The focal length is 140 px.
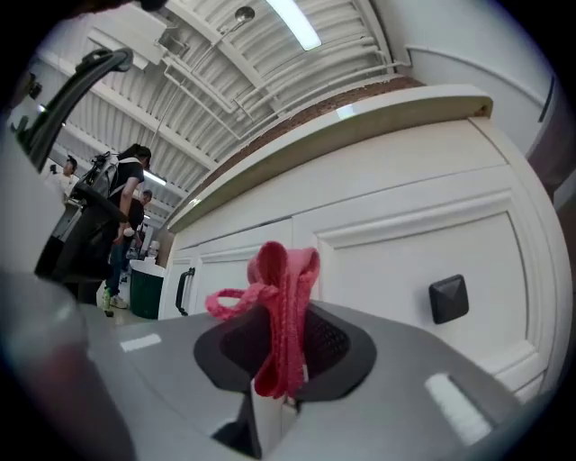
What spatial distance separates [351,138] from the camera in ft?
0.516

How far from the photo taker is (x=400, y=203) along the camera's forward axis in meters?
0.105

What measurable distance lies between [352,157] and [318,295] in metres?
0.170

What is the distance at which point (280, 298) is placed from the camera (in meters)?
0.082

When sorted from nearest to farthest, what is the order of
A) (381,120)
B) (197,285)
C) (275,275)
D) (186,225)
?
(275,275), (381,120), (197,285), (186,225)

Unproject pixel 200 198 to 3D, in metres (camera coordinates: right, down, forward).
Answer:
(-0.237, -0.083, 0.323)

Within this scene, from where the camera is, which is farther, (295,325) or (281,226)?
(281,226)

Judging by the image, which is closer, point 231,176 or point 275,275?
point 275,275

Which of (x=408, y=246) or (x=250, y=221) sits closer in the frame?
(x=408, y=246)

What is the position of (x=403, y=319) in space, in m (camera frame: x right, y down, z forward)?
(0.089, 0.069, 0.075)

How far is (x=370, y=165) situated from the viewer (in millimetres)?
137

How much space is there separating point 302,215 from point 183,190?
4.381m

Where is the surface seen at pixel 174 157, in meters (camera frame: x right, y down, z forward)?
(-2.492, -1.576, 2.231)

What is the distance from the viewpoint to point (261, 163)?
0.692 feet

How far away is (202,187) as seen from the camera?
2.385 meters

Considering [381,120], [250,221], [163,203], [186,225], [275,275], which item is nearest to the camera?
[275,275]

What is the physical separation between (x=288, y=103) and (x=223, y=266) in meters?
2.264

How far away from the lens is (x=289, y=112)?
1.552 meters

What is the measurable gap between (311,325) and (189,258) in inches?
15.31

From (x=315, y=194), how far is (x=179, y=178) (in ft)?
13.363

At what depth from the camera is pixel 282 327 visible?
80mm

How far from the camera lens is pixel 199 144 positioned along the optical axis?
2.115 meters

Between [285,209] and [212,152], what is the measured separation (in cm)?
302.5
